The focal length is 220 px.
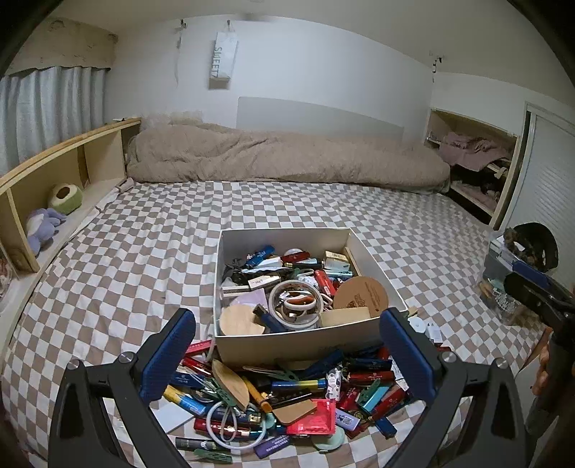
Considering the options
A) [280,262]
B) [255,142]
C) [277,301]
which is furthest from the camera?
[255,142]

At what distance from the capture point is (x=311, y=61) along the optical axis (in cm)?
96.2

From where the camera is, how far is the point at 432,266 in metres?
0.62

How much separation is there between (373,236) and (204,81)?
1199mm

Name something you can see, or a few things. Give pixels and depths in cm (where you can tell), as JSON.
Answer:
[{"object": "wooden shelf", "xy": [68, 169]}, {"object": "white cardboard box", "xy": [283, 345], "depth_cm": 29.1}, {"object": "rolled beige duvet", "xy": [287, 158], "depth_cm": 103.8}]

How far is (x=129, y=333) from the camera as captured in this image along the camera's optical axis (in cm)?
32.1

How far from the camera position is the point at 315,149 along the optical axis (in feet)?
3.50

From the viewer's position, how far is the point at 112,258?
465 mm

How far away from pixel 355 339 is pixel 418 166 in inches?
49.12

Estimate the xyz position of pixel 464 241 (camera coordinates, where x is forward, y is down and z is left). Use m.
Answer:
(0.782, -0.027, -0.840)

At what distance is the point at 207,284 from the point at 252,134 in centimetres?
88.8

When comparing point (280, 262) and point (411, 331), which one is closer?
point (411, 331)

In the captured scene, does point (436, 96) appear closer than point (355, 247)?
No

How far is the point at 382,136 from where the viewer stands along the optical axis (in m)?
1.32

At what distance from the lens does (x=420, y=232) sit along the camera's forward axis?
0.79m

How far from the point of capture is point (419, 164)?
1.13m

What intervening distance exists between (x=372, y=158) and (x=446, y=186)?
647 mm

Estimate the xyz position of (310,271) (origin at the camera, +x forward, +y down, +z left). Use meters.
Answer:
(0.465, 0.053, -0.053)
